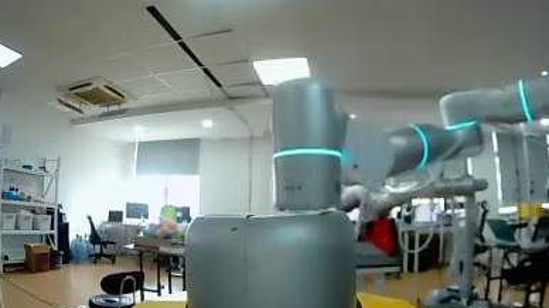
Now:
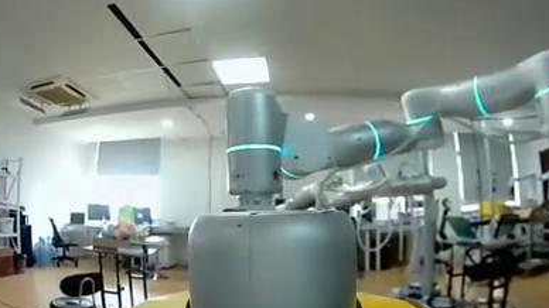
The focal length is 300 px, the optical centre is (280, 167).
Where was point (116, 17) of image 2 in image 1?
[155, 19]
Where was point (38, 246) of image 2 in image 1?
[75, 243]
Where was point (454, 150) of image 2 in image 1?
[493, 151]
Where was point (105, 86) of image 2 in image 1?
[144, 87]
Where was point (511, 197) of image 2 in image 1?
[548, 199]
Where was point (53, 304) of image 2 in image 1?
[91, 301]
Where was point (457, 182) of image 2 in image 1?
[496, 184]
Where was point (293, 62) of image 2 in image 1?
[334, 63]
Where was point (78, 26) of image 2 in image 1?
[116, 28]
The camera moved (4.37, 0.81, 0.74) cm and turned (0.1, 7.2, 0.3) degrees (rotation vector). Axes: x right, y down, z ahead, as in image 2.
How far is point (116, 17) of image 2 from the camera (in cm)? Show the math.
Match in image 1: (155, 19)
Lens distortion: too large to triangulate
Estimated depth ~ 206.7 cm
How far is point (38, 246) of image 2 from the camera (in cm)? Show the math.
Match in image 1: (75, 243)
Lens distortion: too large to triangulate
Estimated depth ~ 363.8 cm
